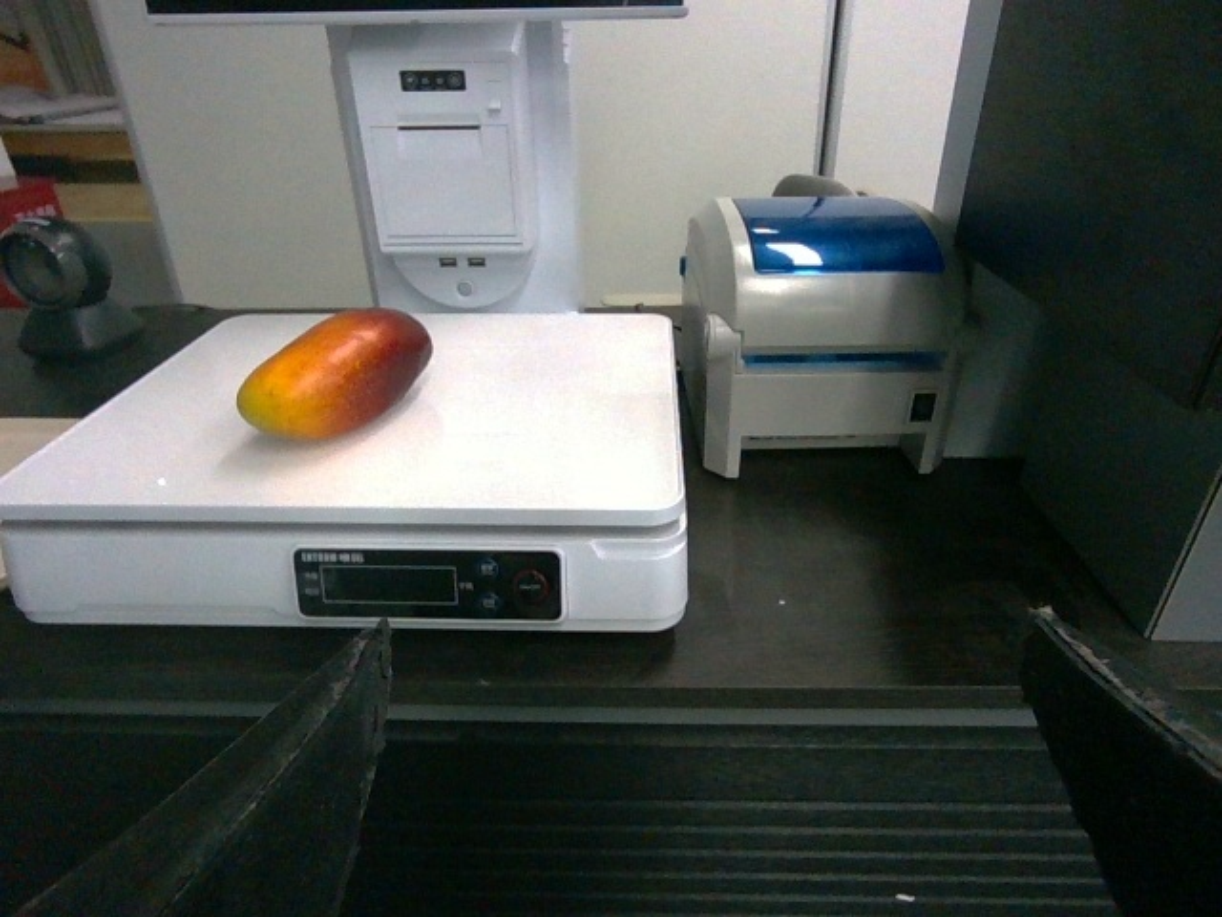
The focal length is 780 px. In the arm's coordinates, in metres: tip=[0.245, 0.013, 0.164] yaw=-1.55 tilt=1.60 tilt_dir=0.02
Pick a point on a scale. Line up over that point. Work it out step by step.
Scale: pixel (554, 421)
Where the gripper would land: below the picture
Error right in the picture ≈ -0.052 m
Error up in the picture ≈ 0.332 m
Picture right, in the arm's axes = (cos(yaw), sin(yaw)) = (cos(-1.55), sin(-1.55)) = (0.021, -1.000)
Picture up, in the arm's axes = (-sin(yaw), cos(yaw)) = (1.000, 0.021)
Move = error right × picture right + error up × picture up = -0.052 × (0.021, -1.000) + 0.332 × (1.000, 0.021) = (0.331, 0.059) m
Goal = tip + move = (0.245, 0.013) + (0.331, 0.059) = (0.576, 0.072) m
Distance to move = √(0.331² + 0.059²) = 0.336 m
Lined up before moving (within 0.02 m)? 0.336 ≥ 0.02, so no
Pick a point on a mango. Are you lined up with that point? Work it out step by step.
Mango: pixel (337, 373)
Where the gripper would land: below the picture
Error right in the picture ≈ -0.163 m
Error up in the picture ≈ 0.303 m
Picture right, in the arm's axes = (cos(yaw), sin(yaw)) = (cos(-1.55), sin(-1.55)) = (0.021, -1.000)
Picture up, in the arm's axes = (-sin(yaw), cos(yaw)) = (1.000, 0.021)
Move = error right × picture right + error up × picture up = -0.163 × (0.021, -1.000) + 0.303 × (1.000, 0.021) = (0.300, 0.169) m
Goal = tip + move = (0.245, 0.013) + (0.300, 0.169) = (0.545, 0.182) m
Distance to move = √(0.300² + 0.169²) = 0.344 m
Lined up (within 0.02 m)? 0.344 ≥ 0.02, so no
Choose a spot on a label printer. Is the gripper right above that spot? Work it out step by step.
Label printer: pixel (841, 327)
Where the gripper would land: below the picture
Error right in the picture ≈ 0.129 m
Error up in the picture ≈ 0.413 m
Picture right, in the arm's axes = (cos(yaw), sin(yaw)) = (cos(-1.55), sin(-1.55)) = (0.021, -1.000)
Picture up, in the arm's axes = (-sin(yaw), cos(yaw)) = (1.000, 0.021)
Move = error right × picture right + error up × picture up = 0.129 × (0.021, -1.000) + 0.413 × (1.000, 0.021) = (0.416, -0.120) m
Goal = tip + move = (0.245, 0.013) + (0.416, -0.120) = (0.661, -0.107) m
Distance to move = √(0.416² + (-0.120)²) = 0.433 m
Lined up (within 0.02 m)? 0.433 ≥ 0.02, so no
